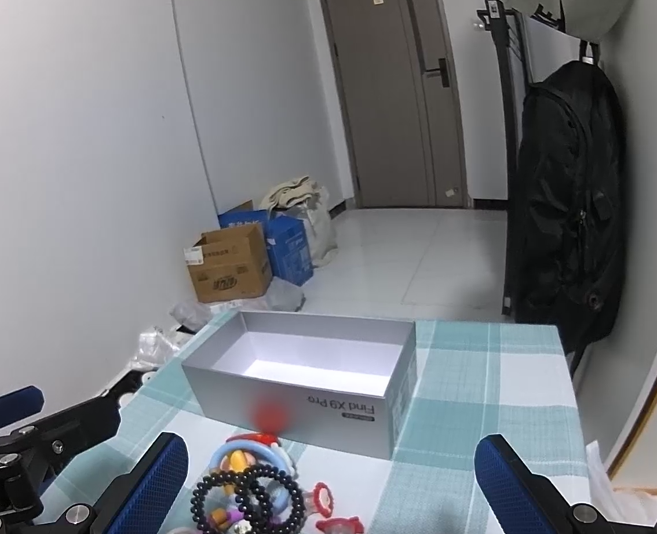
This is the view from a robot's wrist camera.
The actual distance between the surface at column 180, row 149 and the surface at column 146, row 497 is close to 1394 millimetres.
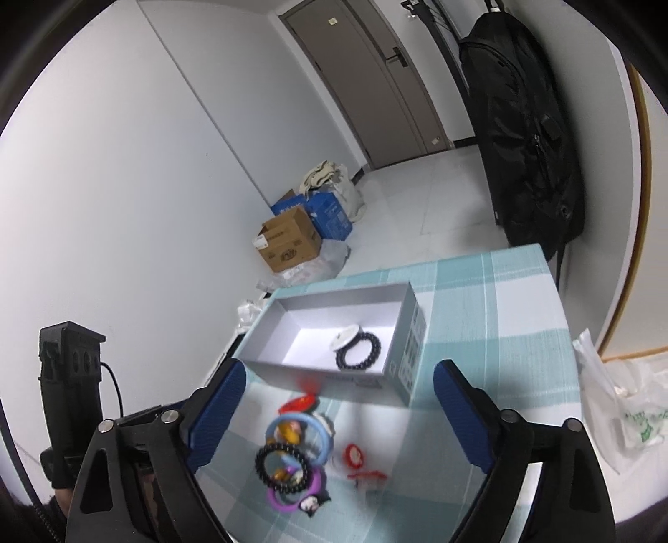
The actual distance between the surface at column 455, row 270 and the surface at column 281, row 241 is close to 982 millimetres.
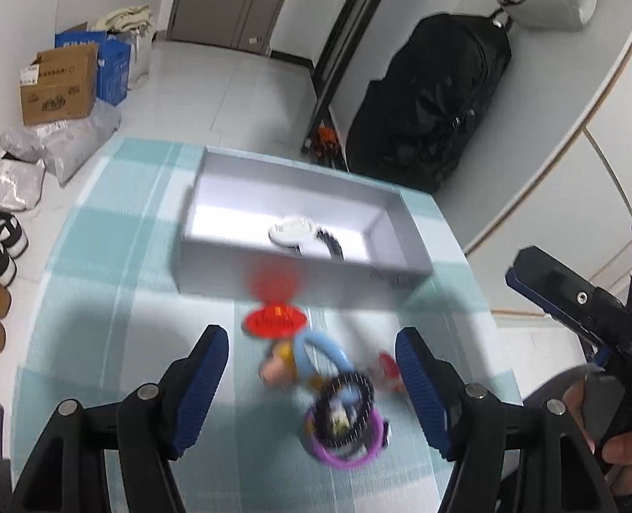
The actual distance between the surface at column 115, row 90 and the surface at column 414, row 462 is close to 1417 millimetres.
